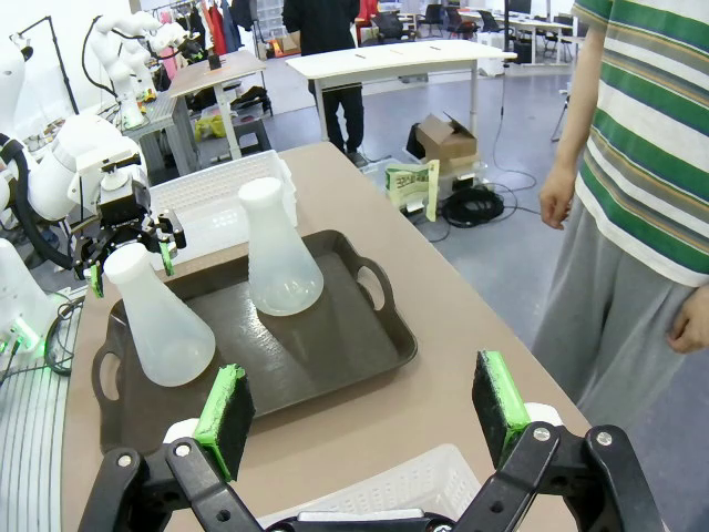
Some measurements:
Could you estimate how far the point at (578, 157) is from the camera (cm)? ~58.4 centimetres
Which is further off, the point at (265, 263) or the point at (484, 135)? The point at (484, 135)
Calculate the distance from the point at (265, 263) to the point at (527, 490). (Unit: cm) ~43.3 centimetres
Find the real distance, not the image one, between the point at (578, 157) and the point at (484, 135). (Unit: cm) ~268.8 centimetres
which one closer to camera, the point at (149, 23) or the point at (270, 320)? The point at (270, 320)
